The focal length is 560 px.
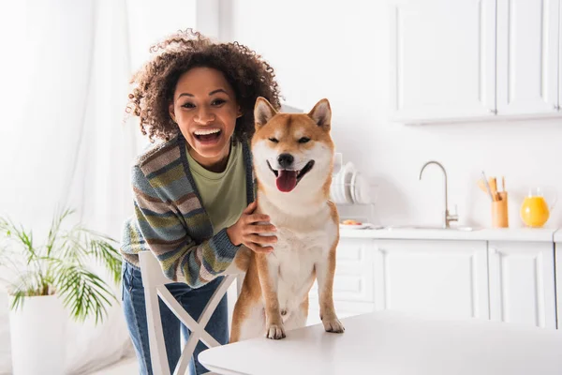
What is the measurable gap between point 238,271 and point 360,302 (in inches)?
68.3

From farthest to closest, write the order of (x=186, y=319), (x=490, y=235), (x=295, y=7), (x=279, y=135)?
(x=295, y=7)
(x=490, y=235)
(x=186, y=319)
(x=279, y=135)

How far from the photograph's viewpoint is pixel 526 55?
2.99m

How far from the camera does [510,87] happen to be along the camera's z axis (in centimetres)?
306

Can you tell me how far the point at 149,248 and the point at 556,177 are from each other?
268 cm

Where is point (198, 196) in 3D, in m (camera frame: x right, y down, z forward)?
(-0.20, 0.02, 1.36)

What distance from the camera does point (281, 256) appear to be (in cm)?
105

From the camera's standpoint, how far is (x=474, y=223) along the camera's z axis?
3.45 metres

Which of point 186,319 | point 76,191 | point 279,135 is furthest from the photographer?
point 76,191

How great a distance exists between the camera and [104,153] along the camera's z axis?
3.46 meters

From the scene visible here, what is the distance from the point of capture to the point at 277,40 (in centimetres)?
395

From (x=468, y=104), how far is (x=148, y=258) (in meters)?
2.35

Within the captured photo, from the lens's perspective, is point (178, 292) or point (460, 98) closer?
point (178, 292)

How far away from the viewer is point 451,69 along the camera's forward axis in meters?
3.15

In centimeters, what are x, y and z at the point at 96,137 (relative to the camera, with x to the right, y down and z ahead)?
(-113, -30, 340)

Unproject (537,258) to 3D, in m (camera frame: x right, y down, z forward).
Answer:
(1.24, 0.34, 2.70)

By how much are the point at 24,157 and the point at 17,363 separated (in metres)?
1.04

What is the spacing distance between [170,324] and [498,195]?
2322 millimetres

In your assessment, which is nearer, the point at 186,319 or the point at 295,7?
the point at 186,319

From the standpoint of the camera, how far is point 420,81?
3229mm

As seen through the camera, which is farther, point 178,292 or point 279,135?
point 178,292

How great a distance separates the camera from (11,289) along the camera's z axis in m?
2.76

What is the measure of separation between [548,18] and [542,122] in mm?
622
